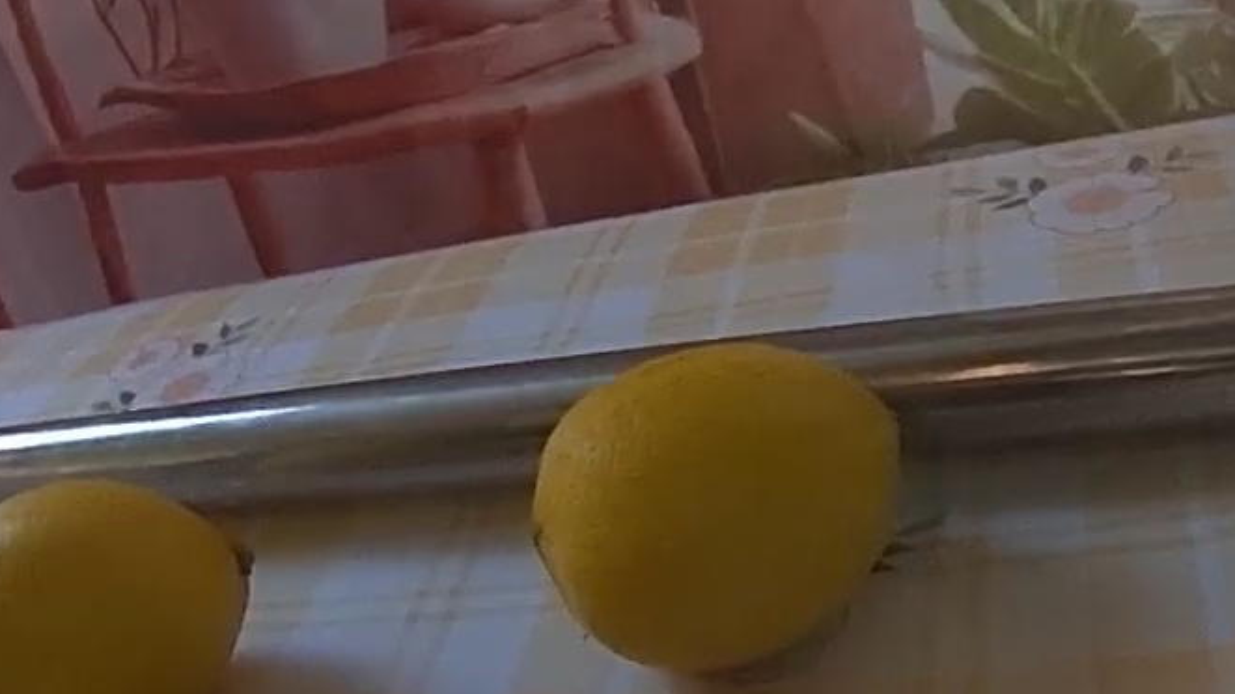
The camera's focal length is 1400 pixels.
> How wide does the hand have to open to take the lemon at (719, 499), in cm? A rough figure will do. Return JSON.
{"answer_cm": 6}
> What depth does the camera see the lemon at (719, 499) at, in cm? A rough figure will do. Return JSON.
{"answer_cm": 22}
